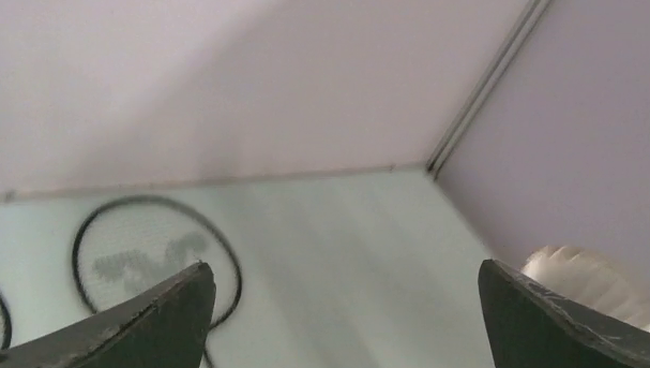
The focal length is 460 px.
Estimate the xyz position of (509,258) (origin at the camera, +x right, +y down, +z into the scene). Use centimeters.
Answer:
(38.4, 15.4, 92.9)

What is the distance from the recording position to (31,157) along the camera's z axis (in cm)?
60.4

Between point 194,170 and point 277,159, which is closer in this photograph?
point 194,170

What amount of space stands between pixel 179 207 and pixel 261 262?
0.149 metres

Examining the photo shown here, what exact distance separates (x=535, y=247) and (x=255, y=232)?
0.551 meters

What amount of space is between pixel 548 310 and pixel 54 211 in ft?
2.189

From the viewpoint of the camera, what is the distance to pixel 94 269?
579 mm

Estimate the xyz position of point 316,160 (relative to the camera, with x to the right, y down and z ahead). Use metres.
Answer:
(-0.015, -0.043, 0.867)

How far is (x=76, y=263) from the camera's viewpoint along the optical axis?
0.578 meters

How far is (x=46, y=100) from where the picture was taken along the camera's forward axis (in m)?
0.563

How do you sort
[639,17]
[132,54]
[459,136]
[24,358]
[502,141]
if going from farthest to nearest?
[459,136]
[502,141]
[639,17]
[132,54]
[24,358]

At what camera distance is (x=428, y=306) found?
0.727 meters

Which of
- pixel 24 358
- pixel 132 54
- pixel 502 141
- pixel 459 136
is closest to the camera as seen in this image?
pixel 24 358

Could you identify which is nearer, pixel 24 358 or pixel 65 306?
pixel 24 358

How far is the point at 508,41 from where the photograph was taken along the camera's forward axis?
877 mm

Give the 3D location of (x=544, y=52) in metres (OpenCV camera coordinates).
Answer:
(0.407, -0.243, 0.842)

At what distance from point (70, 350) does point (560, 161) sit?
2.924 ft

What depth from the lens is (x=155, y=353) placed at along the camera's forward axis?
10.4 centimetres

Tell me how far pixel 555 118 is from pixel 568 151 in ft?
0.219

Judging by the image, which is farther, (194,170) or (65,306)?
(194,170)

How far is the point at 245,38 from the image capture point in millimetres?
627

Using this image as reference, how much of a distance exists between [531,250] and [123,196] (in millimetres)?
740

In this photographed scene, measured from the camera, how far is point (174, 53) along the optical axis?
59.7 centimetres
